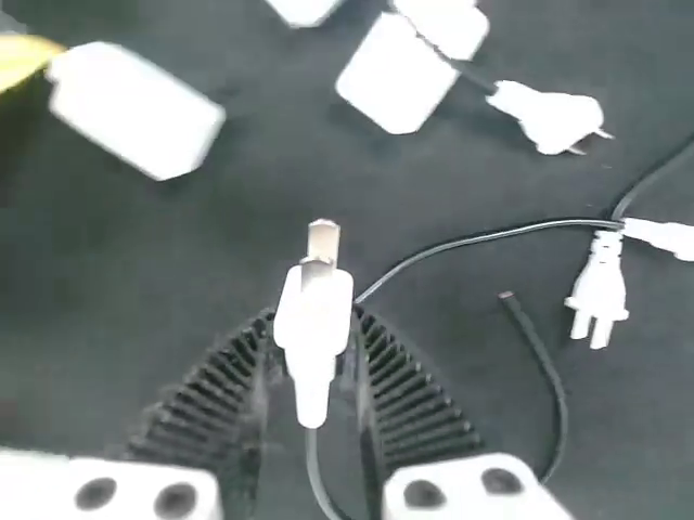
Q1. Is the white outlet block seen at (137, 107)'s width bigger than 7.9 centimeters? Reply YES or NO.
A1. NO

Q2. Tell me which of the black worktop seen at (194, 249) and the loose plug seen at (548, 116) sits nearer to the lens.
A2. The loose plug

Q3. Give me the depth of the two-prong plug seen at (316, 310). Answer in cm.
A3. Approximately 11.1 centimeters

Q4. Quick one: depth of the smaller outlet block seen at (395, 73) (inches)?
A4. Approximately 7.1 inches

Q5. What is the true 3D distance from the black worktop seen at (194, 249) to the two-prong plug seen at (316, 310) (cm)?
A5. Approximately 12.9 centimeters

